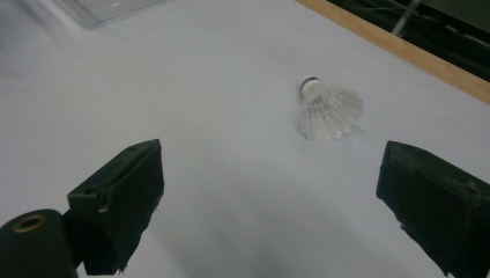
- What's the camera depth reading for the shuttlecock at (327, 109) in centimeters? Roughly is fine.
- Depth: 28 centimetres.
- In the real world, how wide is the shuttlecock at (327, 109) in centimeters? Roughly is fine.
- Looks like 7 centimetres.
